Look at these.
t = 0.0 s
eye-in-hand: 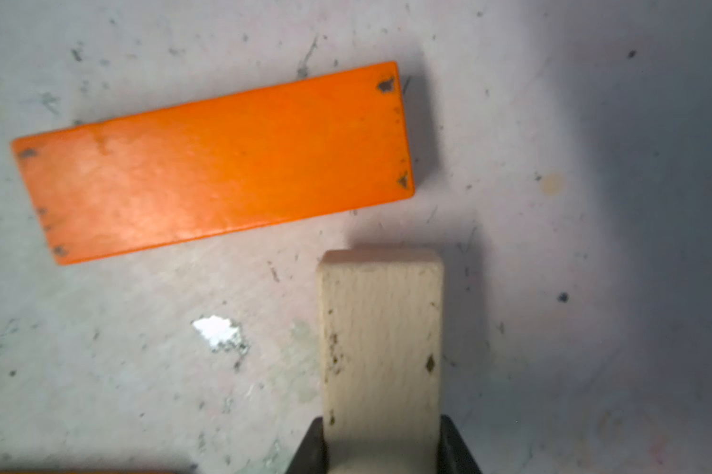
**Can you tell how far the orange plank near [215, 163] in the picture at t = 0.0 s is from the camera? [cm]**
about 7.5 centimetres

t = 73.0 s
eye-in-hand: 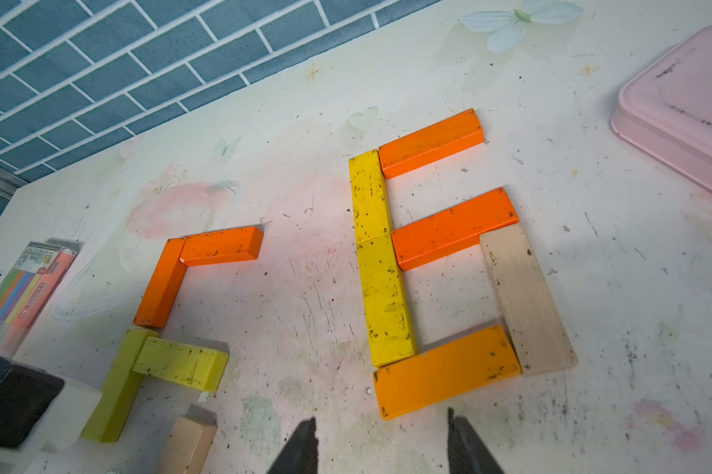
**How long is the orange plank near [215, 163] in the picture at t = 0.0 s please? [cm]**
about 9.0 centimetres

